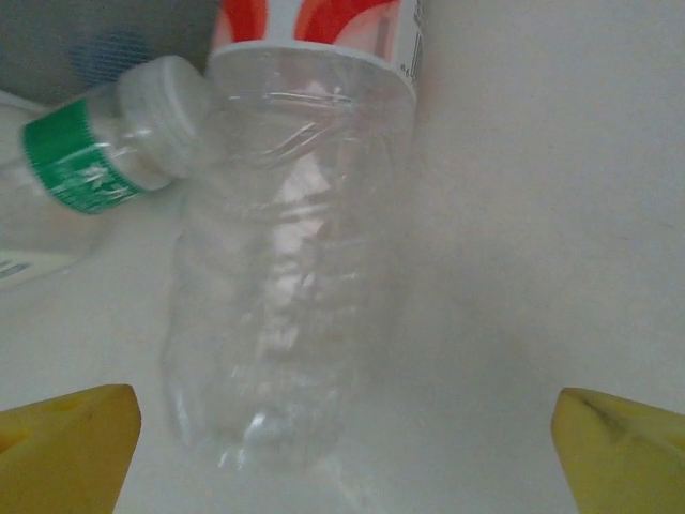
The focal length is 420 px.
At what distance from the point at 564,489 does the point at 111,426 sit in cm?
13.8

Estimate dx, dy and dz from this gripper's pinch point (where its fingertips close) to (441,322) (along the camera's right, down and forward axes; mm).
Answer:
(35, -10, 57)

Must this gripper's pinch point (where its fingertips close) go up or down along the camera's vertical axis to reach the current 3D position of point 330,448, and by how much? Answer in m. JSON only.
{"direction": "down", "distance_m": 0.039}

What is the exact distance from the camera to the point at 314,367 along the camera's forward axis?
0.529 feet

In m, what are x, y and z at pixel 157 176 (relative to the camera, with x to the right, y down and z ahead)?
(-0.067, -0.029, 0.153)

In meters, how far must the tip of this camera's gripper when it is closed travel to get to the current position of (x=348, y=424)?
0.070

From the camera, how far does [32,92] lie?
15.2 centimetres

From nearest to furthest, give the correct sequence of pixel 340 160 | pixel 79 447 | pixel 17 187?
1. pixel 79 447
2. pixel 340 160
3. pixel 17 187

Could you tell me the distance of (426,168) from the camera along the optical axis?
15.5 centimetres

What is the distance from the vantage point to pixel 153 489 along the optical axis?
178 millimetres

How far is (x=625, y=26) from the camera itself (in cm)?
14.0

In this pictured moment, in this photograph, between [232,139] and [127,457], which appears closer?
[127,457]

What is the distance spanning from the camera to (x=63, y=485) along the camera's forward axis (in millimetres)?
71

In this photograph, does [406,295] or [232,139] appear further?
[406,295]

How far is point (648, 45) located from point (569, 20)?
26 millimetres

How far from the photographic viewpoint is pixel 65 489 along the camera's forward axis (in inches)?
2.82

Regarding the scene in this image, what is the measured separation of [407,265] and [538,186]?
0.053 metres

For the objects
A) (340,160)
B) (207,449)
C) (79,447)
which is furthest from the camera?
(207,449)

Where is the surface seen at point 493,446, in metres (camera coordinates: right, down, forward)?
(0.053, 0.065, 0.144)

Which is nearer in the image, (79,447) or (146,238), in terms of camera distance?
(79,447)

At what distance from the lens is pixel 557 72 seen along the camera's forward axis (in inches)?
5.69

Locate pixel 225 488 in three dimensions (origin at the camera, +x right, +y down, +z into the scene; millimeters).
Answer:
(-47, 94, 169)

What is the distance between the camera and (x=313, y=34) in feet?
0.338

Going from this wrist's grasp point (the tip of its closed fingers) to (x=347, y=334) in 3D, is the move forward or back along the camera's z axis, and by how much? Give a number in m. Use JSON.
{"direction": "forward", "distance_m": 0.065}

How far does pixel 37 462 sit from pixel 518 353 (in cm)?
13.4

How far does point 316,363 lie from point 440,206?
0.075m
